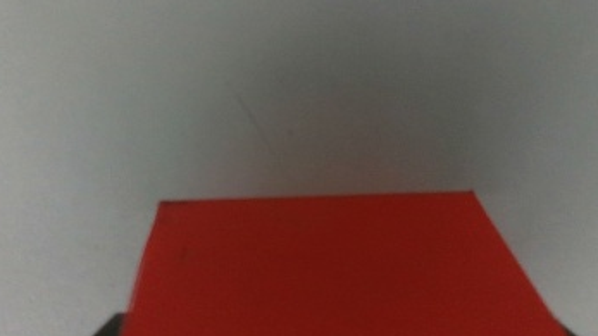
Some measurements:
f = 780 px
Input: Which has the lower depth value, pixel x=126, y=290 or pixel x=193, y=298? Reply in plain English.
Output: Closer: pixel x=193, y=298
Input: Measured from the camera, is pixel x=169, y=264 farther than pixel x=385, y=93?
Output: No.
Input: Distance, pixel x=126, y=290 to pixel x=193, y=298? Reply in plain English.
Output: approx 1.8 inches
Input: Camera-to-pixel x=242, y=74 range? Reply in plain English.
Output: I'd say 5.2 inches.
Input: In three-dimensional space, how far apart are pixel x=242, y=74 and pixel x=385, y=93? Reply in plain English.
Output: Estimated: 1.0 inches.
